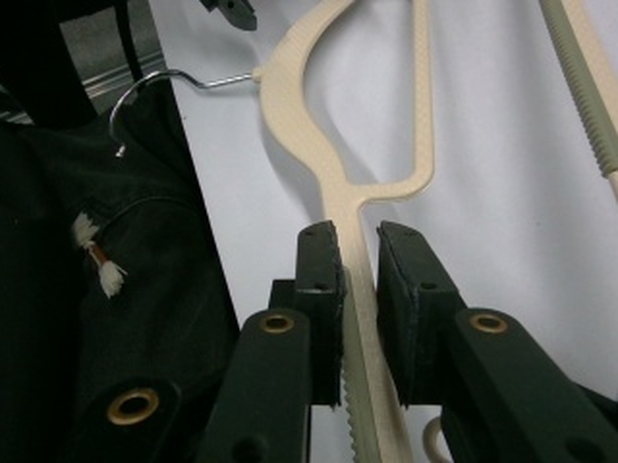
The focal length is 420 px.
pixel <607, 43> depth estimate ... 17.5 centimeters
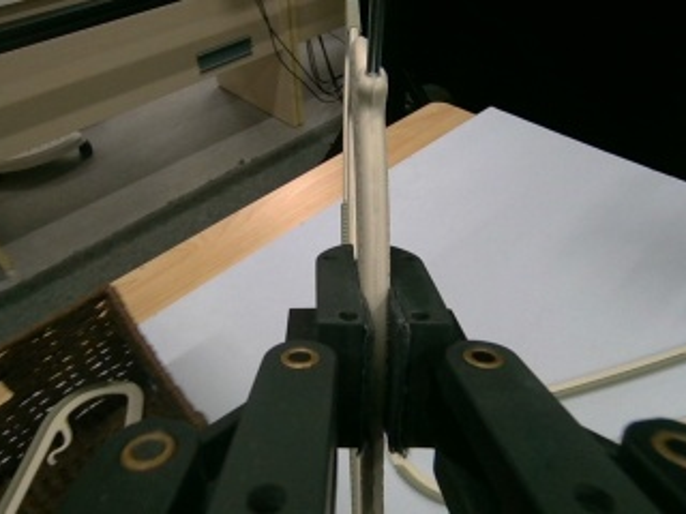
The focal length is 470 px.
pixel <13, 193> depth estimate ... 160.7 centimeters
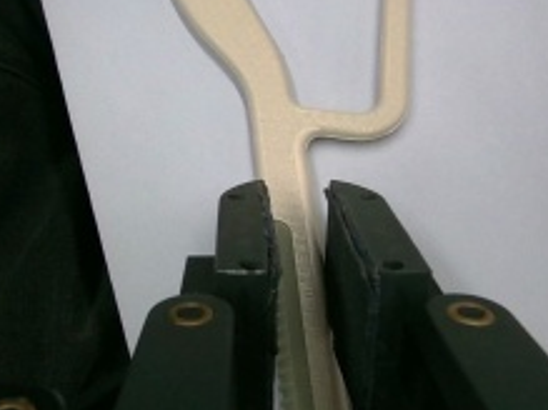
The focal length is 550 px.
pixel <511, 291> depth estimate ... 9.8 centimeters
